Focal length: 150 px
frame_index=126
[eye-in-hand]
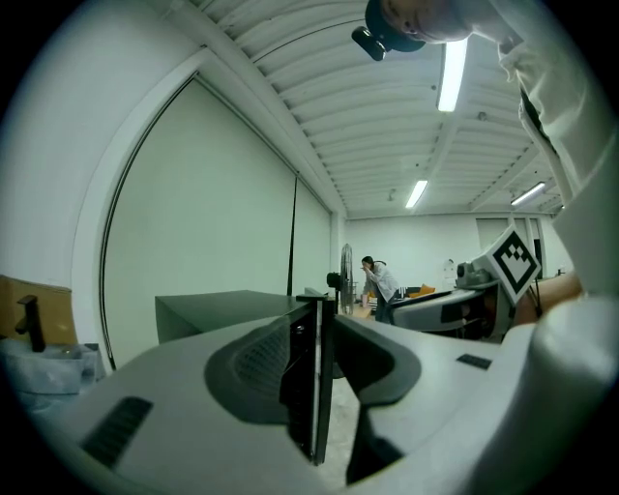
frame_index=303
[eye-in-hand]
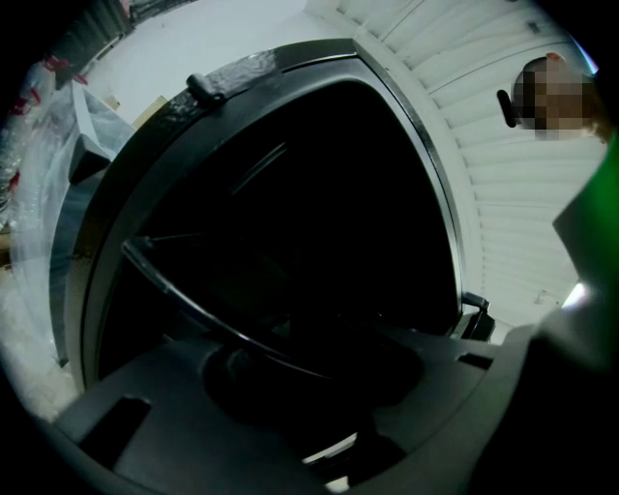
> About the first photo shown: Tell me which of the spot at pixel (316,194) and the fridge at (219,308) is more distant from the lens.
the spot at pixel (316,194)
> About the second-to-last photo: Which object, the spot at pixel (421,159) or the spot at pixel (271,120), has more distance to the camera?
the spot at pixel (421,159)
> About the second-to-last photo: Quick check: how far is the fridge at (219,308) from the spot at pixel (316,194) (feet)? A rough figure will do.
9 feet
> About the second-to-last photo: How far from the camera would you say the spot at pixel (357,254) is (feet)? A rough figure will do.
13 feet
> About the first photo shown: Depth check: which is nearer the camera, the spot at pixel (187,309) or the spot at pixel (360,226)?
the spot at pixel (187,309)
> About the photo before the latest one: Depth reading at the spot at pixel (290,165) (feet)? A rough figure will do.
6 feet
